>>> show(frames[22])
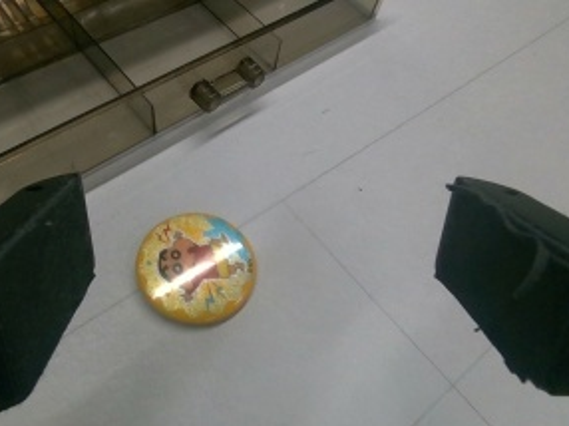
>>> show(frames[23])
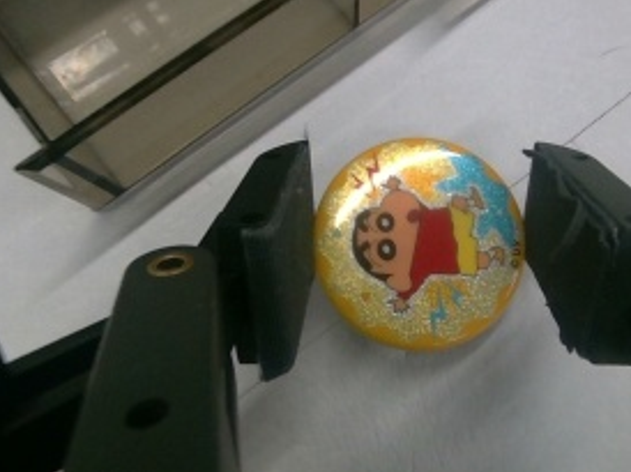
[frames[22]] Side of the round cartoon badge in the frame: left.
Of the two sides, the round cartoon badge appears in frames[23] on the right.
